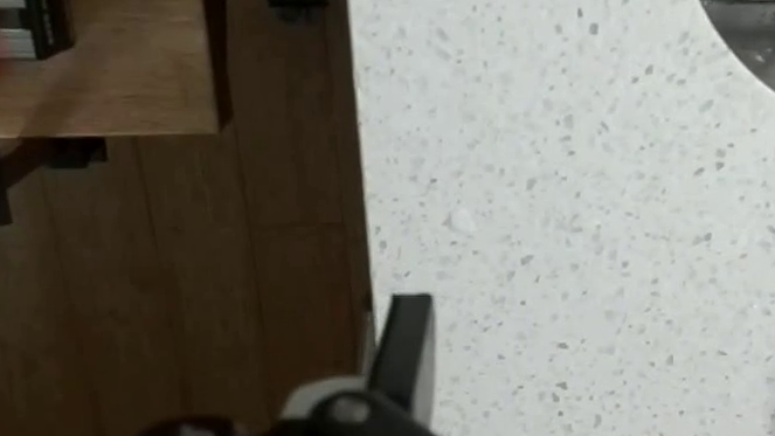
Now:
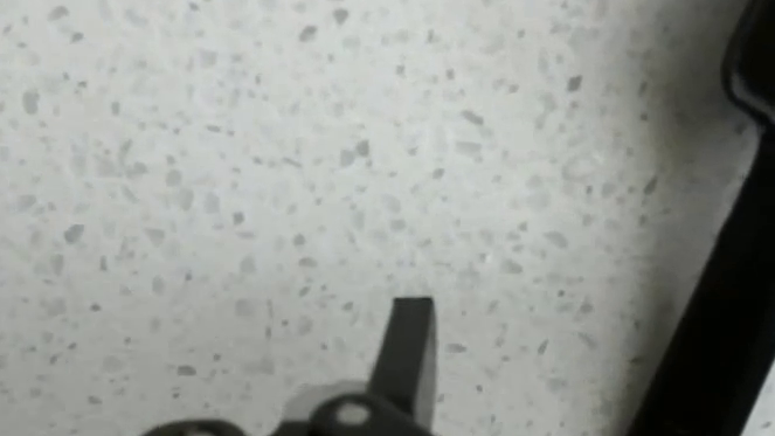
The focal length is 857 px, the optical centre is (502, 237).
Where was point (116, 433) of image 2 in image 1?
[506, 377]
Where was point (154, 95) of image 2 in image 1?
[603, 190]
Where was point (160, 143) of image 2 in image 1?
[596, 217]
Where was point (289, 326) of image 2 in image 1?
[632, 328]
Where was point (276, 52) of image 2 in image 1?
[678, 178]
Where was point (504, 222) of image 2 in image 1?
[770, 287]
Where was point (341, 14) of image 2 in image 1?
[720, 165]
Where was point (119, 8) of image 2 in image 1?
[600, 142]
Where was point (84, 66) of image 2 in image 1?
[569, 169]
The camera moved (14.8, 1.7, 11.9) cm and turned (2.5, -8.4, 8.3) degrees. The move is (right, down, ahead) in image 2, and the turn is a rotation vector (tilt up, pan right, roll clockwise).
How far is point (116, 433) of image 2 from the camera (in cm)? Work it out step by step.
Same point in image 1: (506, 377)
Lens distortion: small
Without the rotation = (506, 377) rotated by (-2.5, 8.4, -8.3) degrees = (656, 406)
Disparity in x = 656 − 116 = 540 px
Pixels from centre = 656 − 502 = 154 px
Depth = (focal length × move right − pixels from centre × move ahead) / disparity = (857 × 14.8 − 154 × 11.9) / 540 = (12683.6 − 1832.6) / 540 = 10851 / 540 = 20.1 cm
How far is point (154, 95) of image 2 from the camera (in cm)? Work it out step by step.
Same point in image 1: (603, 190)
Lens distortion: small
Without the rotation = (603, 190) rotated by (-2.5, 8.4, -8.3) degrees = (727, 203)
Disparity in x = 727 − 154 = 573 px
Pixels from centre = 727 − 502 = 225 px
Depth = (focal length × move right − pixels from centre × move ahead) / disparity = (857 × 14.8 − 225 × 11.9) / 573 = (12683.6 − 2677.5) / 573 = 10006.1 / 573 = 17.5 cm
